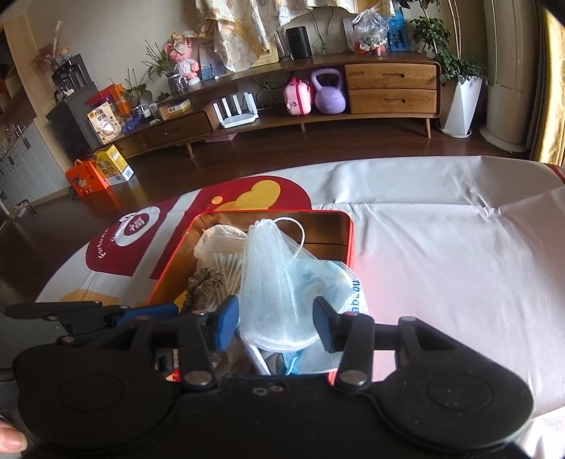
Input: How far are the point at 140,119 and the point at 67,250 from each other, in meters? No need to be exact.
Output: Approximately 1.10 m.
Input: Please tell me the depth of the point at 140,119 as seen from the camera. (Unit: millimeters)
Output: 1655 mm.
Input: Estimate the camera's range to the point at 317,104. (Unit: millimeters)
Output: 1296 mm or so.
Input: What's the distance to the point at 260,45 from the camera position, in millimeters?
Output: Around 1225 mm.
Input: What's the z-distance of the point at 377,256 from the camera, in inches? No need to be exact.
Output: 11 in.
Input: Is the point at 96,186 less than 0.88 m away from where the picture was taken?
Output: no
